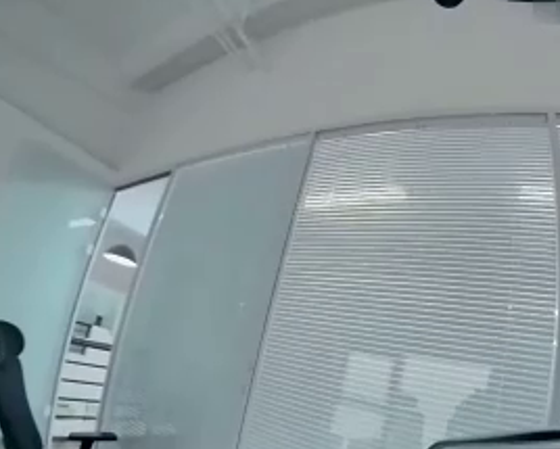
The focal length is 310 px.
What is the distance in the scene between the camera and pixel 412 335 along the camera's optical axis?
93.0 cm

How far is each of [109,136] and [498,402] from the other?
3.24m

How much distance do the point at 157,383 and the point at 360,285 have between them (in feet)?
3.79

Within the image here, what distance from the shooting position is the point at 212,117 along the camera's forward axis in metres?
2.27

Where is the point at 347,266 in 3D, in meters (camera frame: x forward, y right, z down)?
(1.187, 0.259, 0.154)

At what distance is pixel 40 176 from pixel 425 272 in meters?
2.69

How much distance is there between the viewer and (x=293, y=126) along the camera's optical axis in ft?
5.75

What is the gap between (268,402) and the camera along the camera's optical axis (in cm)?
107.7

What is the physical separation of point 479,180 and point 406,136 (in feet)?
1.29

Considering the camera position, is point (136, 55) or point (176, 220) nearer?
point (176, 220)

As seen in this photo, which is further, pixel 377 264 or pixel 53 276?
pixel 53 276

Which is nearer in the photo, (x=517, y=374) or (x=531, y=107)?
(x=517, y=374)

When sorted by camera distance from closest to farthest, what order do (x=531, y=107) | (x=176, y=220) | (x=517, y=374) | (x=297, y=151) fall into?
1. (x=517, y=374)
2. (x=531, y=107)
3. (x=297, y=151)
4. (x=176, y=220)

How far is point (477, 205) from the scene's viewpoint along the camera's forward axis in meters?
1.03

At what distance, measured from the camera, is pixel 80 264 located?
8.026 feet

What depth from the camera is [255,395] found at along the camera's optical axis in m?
1.12

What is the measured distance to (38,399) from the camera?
1.95 metres

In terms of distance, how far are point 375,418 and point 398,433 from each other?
91mm

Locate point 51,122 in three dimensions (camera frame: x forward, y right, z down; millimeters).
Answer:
(2336, -1790, -896)

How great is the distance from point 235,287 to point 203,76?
80.44 inches

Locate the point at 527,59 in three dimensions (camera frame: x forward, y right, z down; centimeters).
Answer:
(122.1, 109.2, -85.2)

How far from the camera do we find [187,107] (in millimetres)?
2583

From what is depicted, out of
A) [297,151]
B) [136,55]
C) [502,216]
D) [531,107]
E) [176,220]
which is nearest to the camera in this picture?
[502,216]
